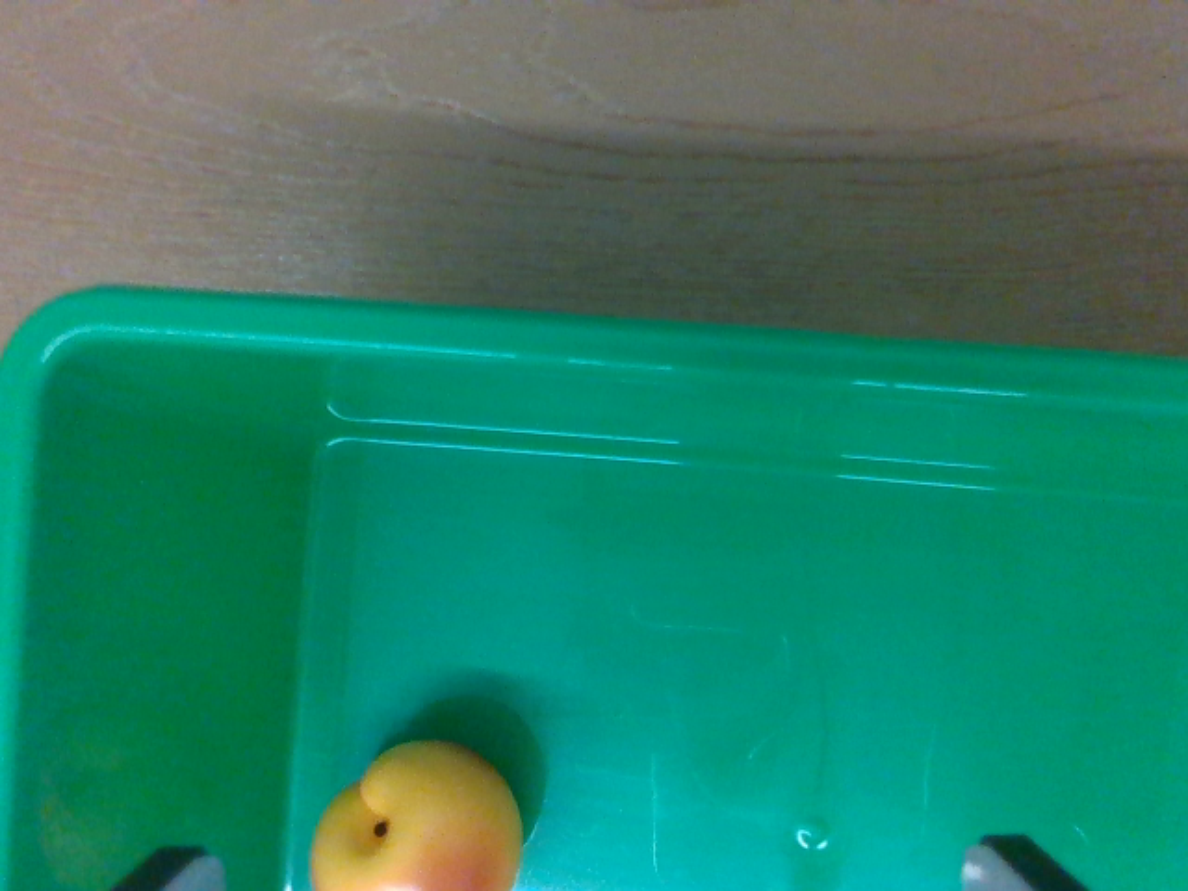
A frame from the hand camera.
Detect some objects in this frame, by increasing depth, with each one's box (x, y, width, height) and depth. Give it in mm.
1. yellow peach: [312, 741, 211, 150], 326 mm
2. green plastic bin: [0, 290, 1188, 601], 364 mm

